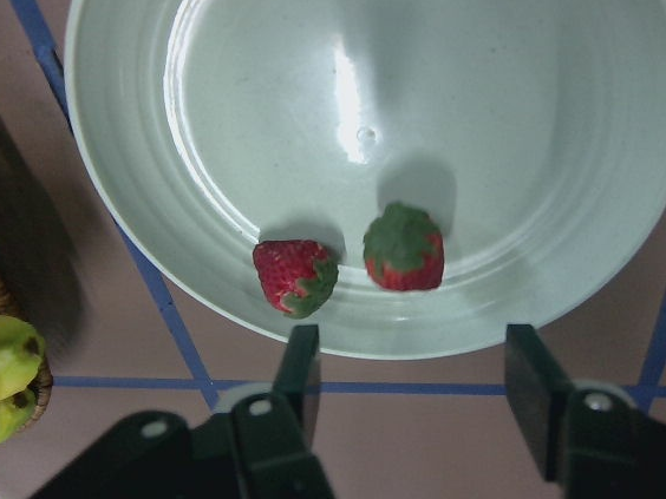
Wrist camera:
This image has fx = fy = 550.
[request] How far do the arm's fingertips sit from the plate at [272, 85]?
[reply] 0.099m.
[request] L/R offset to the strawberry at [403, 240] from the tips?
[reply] 0.002m left.
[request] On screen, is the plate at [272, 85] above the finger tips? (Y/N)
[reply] Y.
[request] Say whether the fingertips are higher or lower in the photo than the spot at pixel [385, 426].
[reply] Higher.
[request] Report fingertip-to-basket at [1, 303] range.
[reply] 0.180m.
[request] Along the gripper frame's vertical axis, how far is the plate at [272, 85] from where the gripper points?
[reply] 0.075m up.
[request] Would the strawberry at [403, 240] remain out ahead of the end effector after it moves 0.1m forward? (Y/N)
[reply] N.
